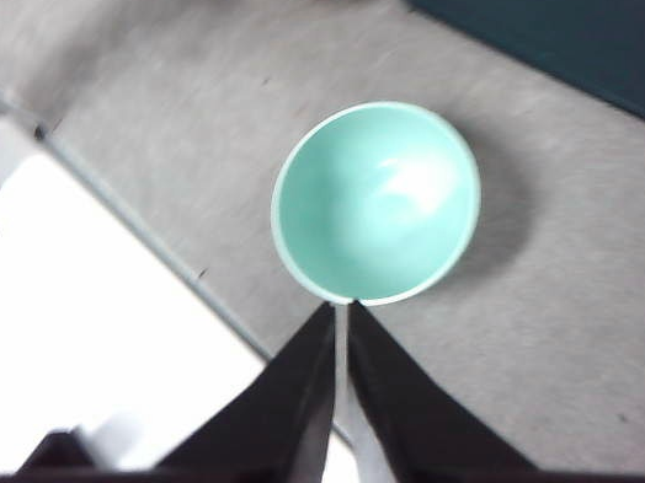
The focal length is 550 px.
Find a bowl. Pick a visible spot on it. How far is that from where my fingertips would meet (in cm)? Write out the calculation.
Where the fingertips would meet: at (342, 319), depth ≈ 12.3 cm
Bowl: at (377, 202), depth ≈ 36.4 cm
Ahead = object depth - fingertip depth = 36.4 - 12.3 = 24.1 cm
Right of the fingertips ≈ 2.5 cm
Down from the fingertips ≈ -1.9 cm
Total distance = √(ahead² + right² + down²) = √(24.1² + 2.5² + (-1.9)²) = 24.3 cm
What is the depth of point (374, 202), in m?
0.365
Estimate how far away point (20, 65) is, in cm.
55.3
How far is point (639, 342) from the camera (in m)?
0.289
